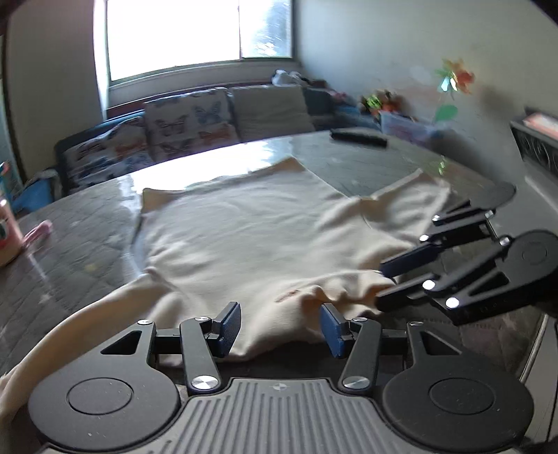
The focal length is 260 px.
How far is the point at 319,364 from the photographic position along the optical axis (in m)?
0.172

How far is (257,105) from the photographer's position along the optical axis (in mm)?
1726

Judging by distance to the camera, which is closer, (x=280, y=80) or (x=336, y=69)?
(x=280, y=80)

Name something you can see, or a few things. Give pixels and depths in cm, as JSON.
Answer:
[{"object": "remote control", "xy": [358, 138], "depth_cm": 64.2}, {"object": "cream shirt", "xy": [251, 238], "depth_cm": 29.8}]

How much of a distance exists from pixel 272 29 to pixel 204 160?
2814 millimetres

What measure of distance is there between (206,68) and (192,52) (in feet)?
0.919

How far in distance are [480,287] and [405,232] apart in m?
0.187

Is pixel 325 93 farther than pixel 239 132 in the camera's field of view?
Yes

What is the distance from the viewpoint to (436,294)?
14.1cm

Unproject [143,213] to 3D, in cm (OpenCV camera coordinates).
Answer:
(-21.1, -4.9, 35.5)

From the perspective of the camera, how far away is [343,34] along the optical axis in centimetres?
177.4

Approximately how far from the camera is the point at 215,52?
2.102 m

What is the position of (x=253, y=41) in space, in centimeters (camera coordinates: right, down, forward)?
(-31.5, -225.1, 219.4)

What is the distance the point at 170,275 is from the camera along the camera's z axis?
0.800 ft

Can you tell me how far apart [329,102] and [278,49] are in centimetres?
114.9

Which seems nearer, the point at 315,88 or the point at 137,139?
the point at 137,139

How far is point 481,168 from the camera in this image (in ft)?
4.101

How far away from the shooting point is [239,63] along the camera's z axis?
219.3 centimetres
